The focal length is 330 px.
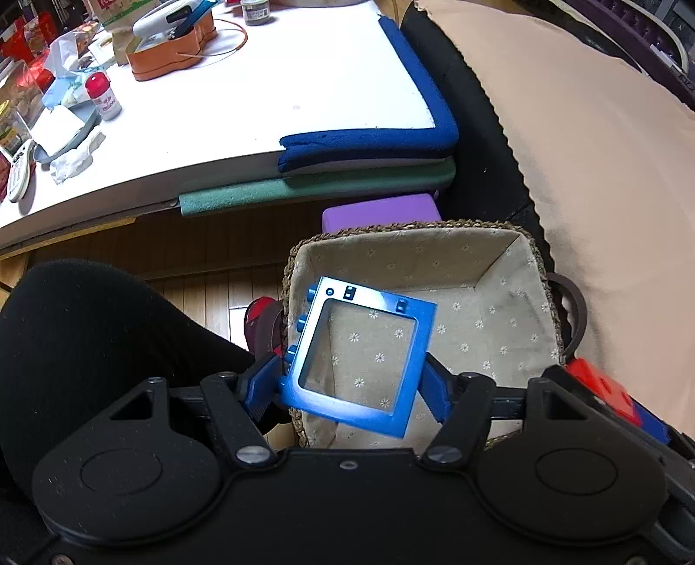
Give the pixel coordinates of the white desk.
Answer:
[243, 100]

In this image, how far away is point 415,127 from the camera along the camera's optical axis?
13.68 inches

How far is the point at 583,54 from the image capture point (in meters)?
0.38

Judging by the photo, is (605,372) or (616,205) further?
(616,205)

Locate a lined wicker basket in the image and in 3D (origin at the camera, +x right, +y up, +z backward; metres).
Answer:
[513,257], at (0.155, 0.026, -0.282)

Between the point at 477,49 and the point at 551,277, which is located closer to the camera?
the point at 551,277

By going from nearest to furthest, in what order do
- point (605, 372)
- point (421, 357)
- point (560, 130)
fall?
1. point (421, 357)
2. point (605, 372)
3. point (560, 130)

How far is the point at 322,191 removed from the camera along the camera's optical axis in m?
0.37

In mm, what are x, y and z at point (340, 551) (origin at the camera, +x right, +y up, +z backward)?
(-2, -40, -37)

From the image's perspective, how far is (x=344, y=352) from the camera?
0.31 meters

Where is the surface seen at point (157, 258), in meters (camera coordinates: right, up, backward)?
(-0.382, 0.050, -0.557)

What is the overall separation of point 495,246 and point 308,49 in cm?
40.4

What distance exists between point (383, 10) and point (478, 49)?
0.36 metres

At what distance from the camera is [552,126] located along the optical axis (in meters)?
0.27

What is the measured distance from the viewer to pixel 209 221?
0.59 m

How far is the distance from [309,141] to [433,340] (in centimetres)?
24.5

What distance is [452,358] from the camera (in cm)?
31.4

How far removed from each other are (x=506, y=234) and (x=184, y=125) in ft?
1.28

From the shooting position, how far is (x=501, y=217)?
32.0 cm
